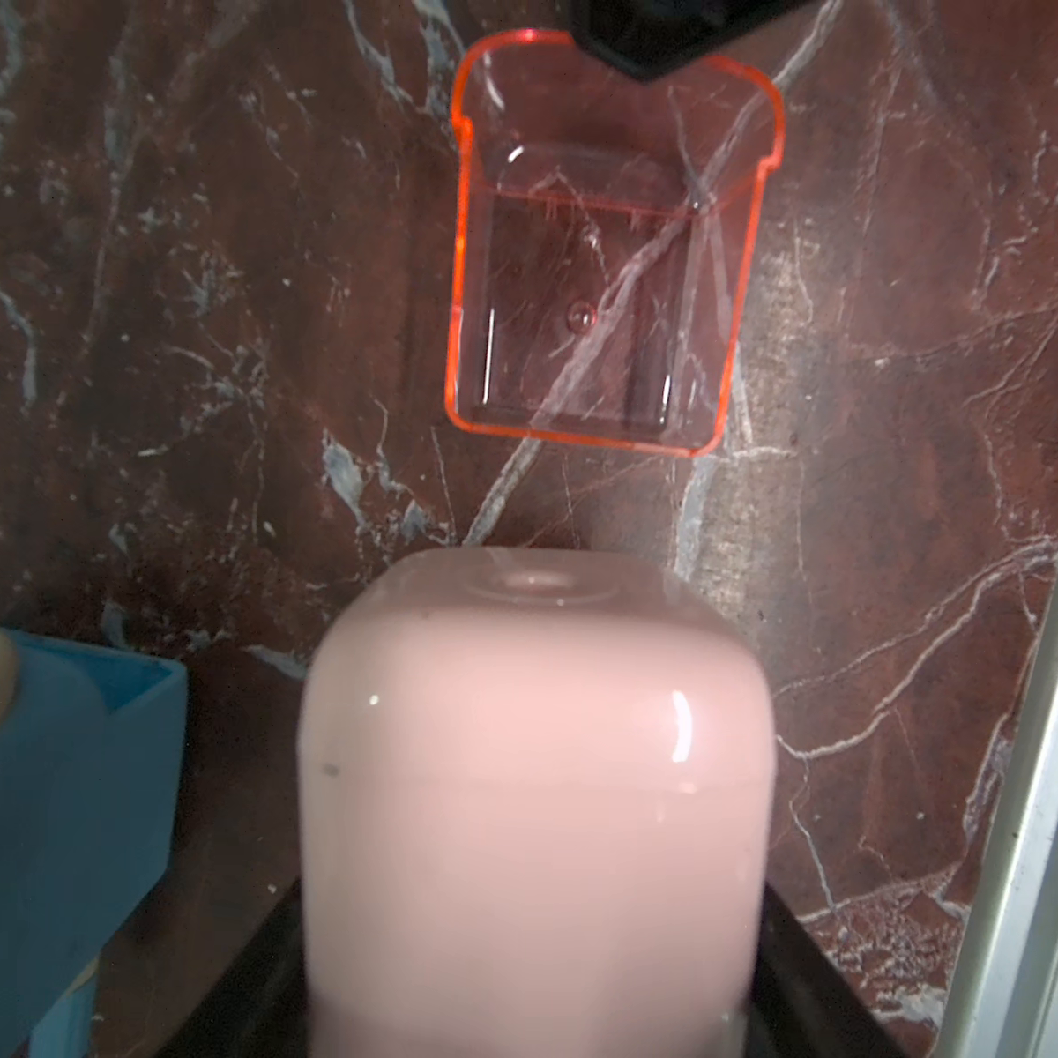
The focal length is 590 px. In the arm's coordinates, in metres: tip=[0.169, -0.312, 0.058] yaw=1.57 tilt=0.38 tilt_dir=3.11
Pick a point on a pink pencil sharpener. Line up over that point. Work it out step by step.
Pink pencil sharpener: pixel (535, 807)
Where the gripper would land: (522, 729)
Error right in the image ≈ 0.001 m
Error up in the image ≈ 0.026 m (as if seen from straight overhead; perspective puts the point's pixel below the landing spot)
Image right, in the arm's axes = (cos(yaw), sin(yaw)) = (cos(1.57), sin(1.57)) = (0.001, 1.000)
Image up, in the arm's axes = (-sin(yaw), cos(yaw)) = (-1.000, 0.001)
Move = error right × image right + error up × image up = 0.001 × (0.001, 1.000) + 0.026 × (-1.000, 0.001) = (-0.026, 0.001) m
Goal = tip + move = (0.169, -0.312) + (-0.026, 0.001) = (0.143, -0.311) m
Length of the move = √((-0.026)² + 0.001²) = 0.026 m
Lined up before the move (within 0.02 m)? 0.026 ≥ 0.02, so no
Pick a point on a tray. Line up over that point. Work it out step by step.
Tray: pixel (604, 276)
Where the gripper would land: (522, 729)
Error right in the image ≈ 0.019 m
Error up in the image ≈ 0.098 m
Image right, in the arm's axes = (cos(yaw), sin(yaw)) = (cos(1.57), sin(1.57)) = (0.001, 1.000)
Image up, in the arm's axes = (-sin(yaw), cos(yaw)) = (-1.000, 0.001)
Move = error right × image right + error up × image up = 0.019 × (0.001, 1.000) + 0.098 × (-1.000, 0.001) = (-0.098, 0.019) m
Goal = tip + move = (0.169, -0.312) + (-0.098, 0.019) = (0.071, -0.293) m
Length of the move = √((-0.098)² + 0.019²) = 0.100 m
Lined up before the move (within 0.02 m)? 0.100 ≥ 0.02, so no
